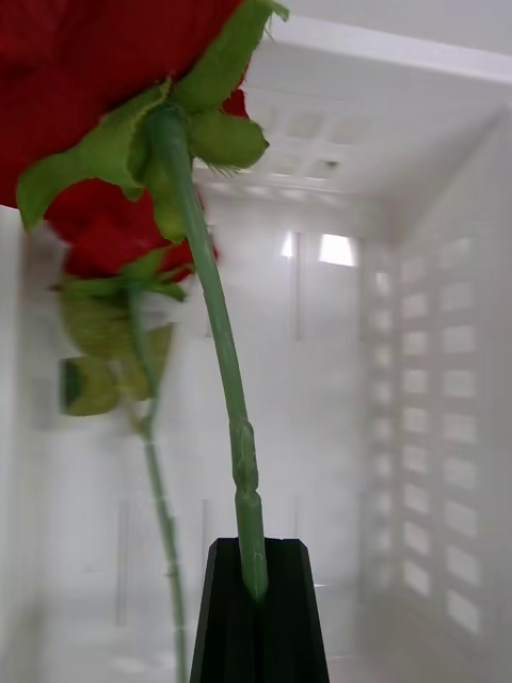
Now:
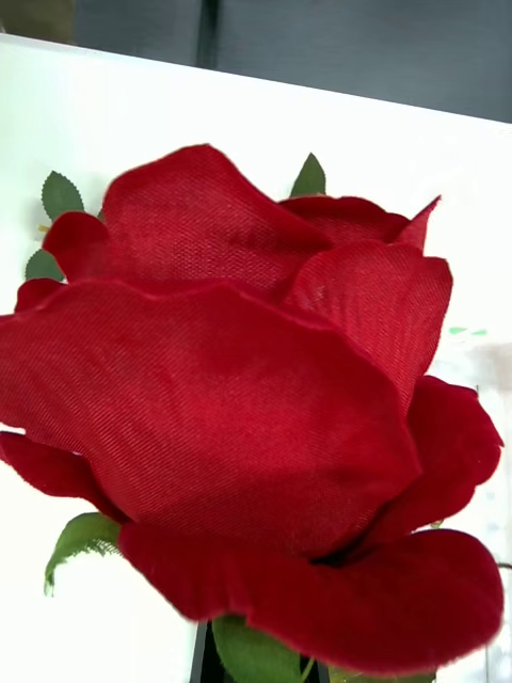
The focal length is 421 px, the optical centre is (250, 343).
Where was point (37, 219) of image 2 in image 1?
out of view
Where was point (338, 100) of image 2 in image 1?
out of view
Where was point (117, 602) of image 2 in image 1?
out of view
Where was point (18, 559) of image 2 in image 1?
out of view
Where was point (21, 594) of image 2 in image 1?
out of view
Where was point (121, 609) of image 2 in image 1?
out of view
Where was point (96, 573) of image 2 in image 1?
out of view
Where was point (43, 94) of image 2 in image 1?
out of view
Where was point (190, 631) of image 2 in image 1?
out of view
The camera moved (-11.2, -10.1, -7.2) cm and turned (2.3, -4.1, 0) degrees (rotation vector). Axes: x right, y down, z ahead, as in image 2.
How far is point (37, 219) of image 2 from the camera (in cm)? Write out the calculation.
Match in image 1: out of view, so can't triangulate
Depth ~ 33.9 cm
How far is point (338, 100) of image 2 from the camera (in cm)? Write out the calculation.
Match in image 1: out of view, so can't triangulate
Depth ~ 38.9 cm
